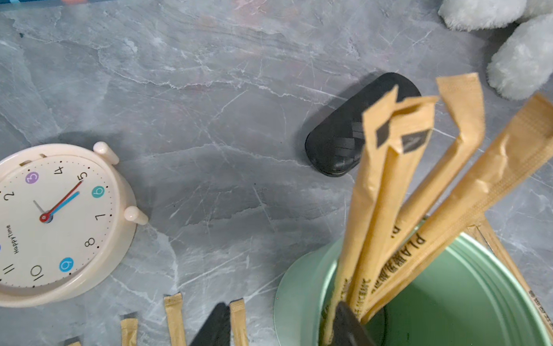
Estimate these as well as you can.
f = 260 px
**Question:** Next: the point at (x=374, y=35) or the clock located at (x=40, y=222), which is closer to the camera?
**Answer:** the clock located at (x=40, y=222)

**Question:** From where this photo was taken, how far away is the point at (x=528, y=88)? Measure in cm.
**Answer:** approximately 33.2 centimeters

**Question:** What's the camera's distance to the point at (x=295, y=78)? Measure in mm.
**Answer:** approximately 335 millimeters

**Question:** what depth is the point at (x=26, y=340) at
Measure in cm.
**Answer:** approximately 22.2 centimeters

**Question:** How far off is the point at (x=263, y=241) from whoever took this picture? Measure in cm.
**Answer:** approximately 26.3 centimeters

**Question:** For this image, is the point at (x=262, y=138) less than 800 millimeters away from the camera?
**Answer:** yes

